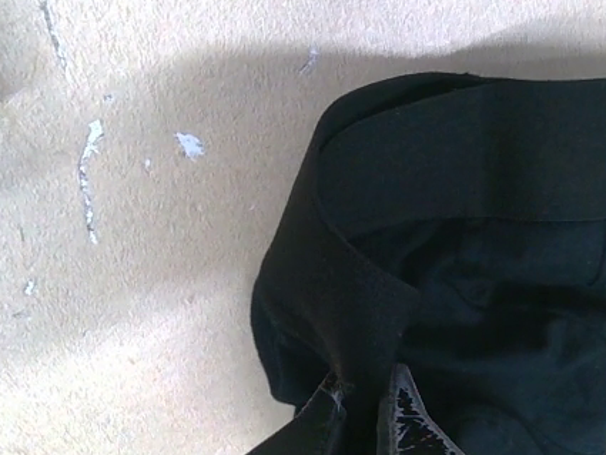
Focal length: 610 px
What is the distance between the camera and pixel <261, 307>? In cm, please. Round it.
17 cm.
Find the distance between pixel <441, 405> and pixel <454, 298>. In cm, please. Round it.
3 cm.
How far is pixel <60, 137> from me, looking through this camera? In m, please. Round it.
0.15 m.
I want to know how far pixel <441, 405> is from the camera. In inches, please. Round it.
7 in.
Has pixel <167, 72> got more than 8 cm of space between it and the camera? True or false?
True.
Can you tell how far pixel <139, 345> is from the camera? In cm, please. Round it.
18 cm.
